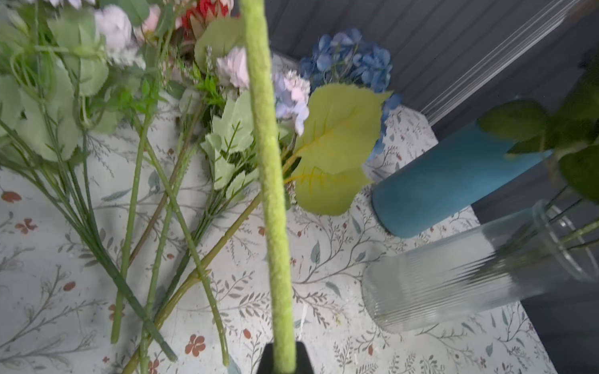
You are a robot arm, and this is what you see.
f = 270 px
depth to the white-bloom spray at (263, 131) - 2.7 in.
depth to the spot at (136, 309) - 7.1 in.
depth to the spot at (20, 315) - 6.6 in.
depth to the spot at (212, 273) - 10.1 in.
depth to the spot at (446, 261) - 11.0 in.
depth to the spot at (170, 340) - 8.2 in.
